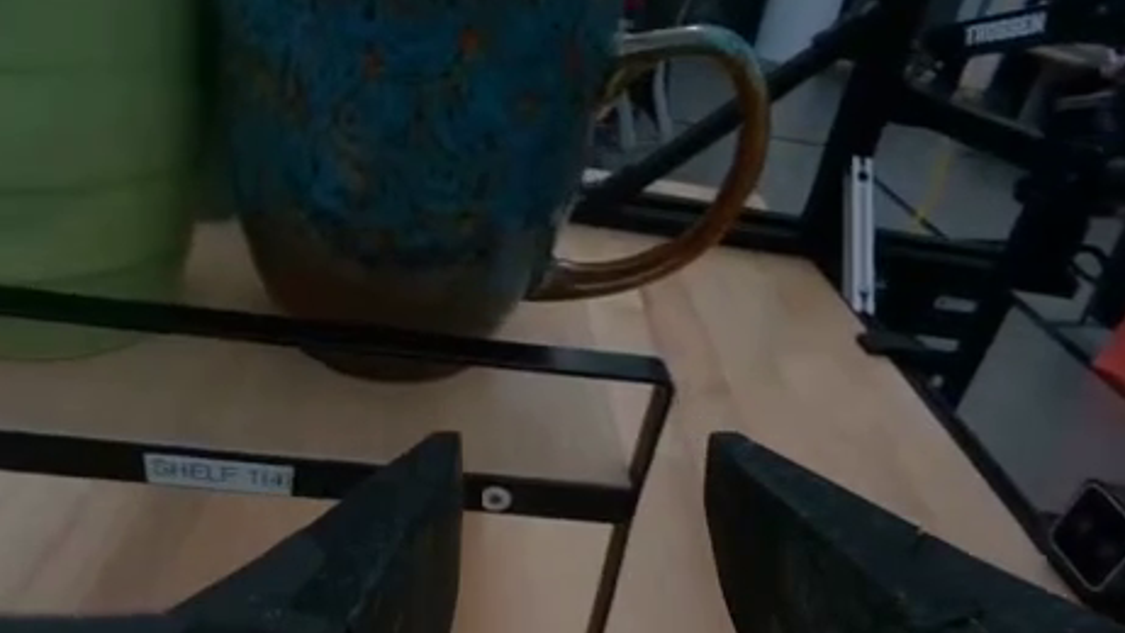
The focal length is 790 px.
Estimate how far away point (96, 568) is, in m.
0.326
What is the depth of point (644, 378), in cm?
18.1
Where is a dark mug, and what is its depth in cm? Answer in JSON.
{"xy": [432, 54], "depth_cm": 15.9}
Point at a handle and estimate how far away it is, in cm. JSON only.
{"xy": [578, 281], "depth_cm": 22.3}
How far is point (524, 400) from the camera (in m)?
0.222
